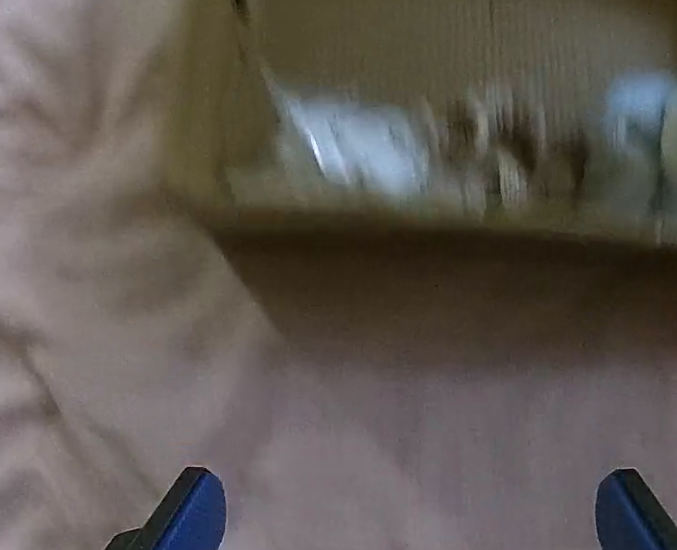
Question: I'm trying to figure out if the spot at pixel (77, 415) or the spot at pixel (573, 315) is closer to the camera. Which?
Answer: spot at pixel (77, 415)

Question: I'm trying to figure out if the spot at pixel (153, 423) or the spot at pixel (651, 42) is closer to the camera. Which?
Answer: spot at pixel (153, 423)

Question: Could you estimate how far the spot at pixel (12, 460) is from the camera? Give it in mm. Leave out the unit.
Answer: 172

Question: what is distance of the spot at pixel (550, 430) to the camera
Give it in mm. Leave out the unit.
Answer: 190

